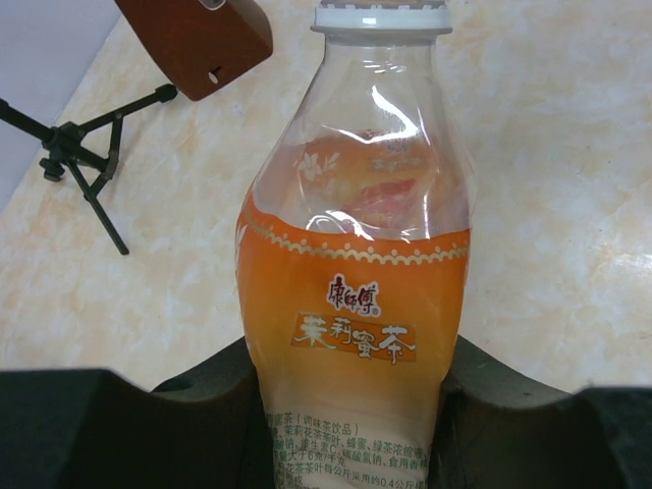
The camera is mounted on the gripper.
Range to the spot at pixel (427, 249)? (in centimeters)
Close to 7.9 cm.
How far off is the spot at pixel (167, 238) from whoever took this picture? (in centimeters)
I'd say 42.1 cm.
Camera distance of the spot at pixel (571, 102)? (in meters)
That's 0.290 m.
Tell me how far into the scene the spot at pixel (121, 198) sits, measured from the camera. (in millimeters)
It's roughly 473 mm from the lens.
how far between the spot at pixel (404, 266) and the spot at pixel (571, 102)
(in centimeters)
It comes to 28.1 cm.
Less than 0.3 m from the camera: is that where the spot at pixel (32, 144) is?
no
